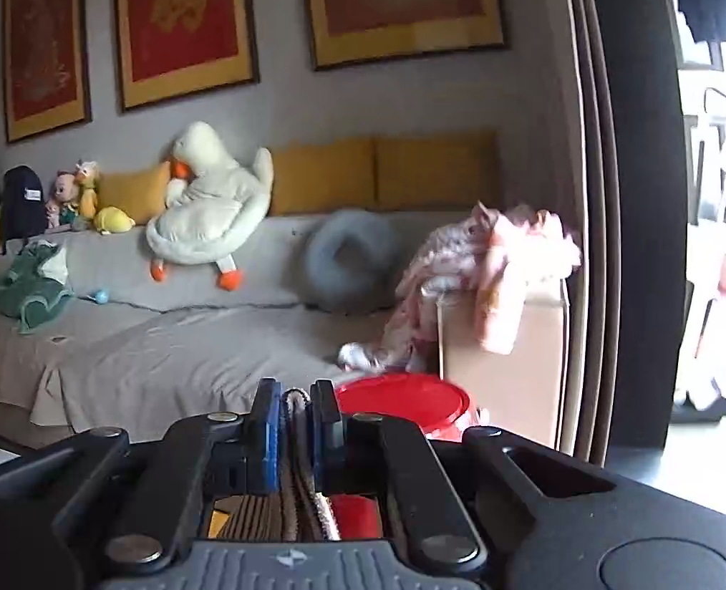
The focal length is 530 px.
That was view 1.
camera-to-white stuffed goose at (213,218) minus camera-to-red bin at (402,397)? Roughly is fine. 3 ft
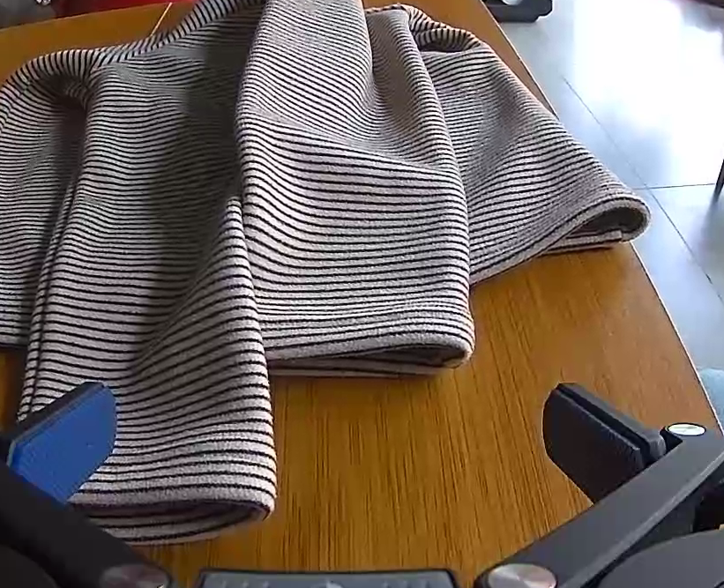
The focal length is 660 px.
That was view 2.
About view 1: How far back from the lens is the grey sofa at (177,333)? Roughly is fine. 5 ft
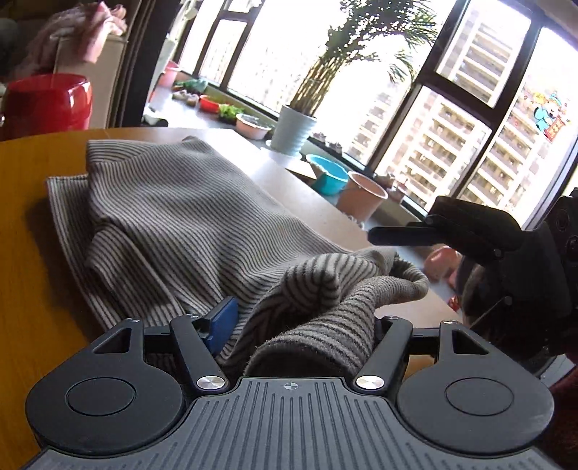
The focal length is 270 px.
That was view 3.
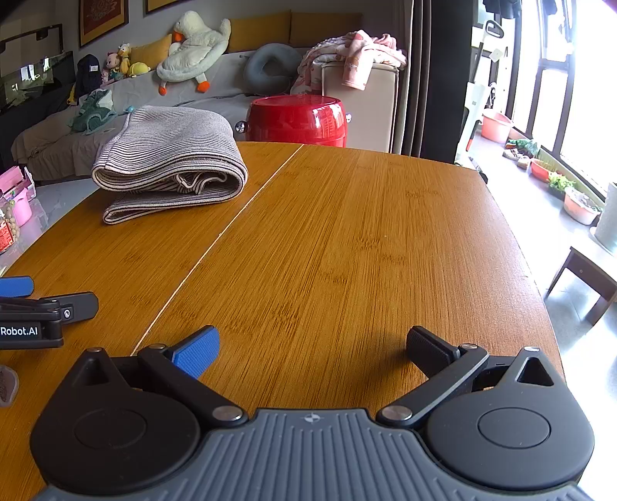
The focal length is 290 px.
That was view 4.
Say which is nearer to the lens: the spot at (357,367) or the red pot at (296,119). the spot at (357,367)
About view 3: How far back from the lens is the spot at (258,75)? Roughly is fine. 8 ft
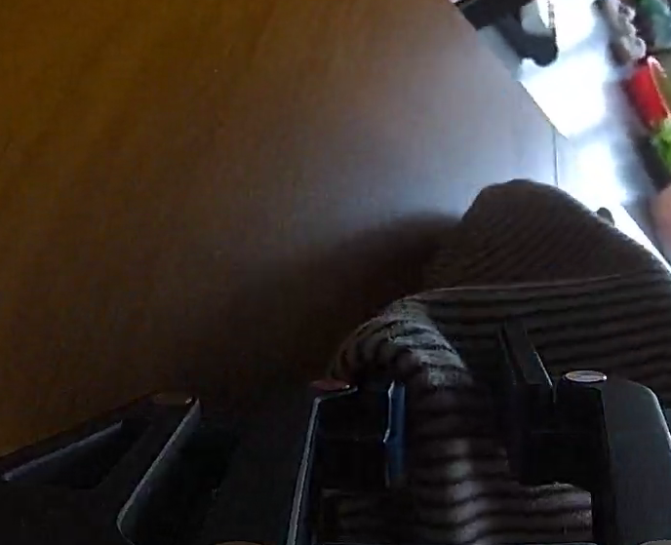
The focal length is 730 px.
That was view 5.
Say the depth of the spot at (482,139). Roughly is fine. 1 ft
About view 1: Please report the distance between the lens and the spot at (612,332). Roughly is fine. 4 ft
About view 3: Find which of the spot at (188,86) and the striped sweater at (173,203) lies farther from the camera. the spot at (188,86)
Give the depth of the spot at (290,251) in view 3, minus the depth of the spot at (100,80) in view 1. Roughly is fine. -6 ft
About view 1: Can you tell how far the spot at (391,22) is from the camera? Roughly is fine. 5 ft
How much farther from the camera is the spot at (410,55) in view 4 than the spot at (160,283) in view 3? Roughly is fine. 2 ft
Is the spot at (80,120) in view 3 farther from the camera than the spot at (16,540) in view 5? yes
